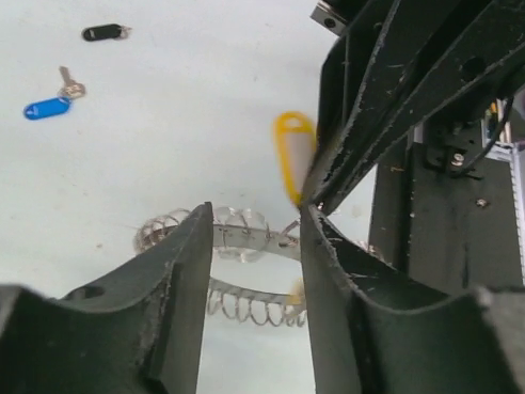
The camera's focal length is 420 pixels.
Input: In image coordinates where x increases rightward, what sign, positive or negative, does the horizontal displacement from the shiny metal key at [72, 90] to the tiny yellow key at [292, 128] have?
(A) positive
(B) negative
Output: A
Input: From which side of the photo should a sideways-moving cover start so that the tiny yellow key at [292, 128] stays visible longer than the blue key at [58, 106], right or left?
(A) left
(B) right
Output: A
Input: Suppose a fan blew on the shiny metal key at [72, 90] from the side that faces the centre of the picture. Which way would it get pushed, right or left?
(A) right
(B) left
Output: B
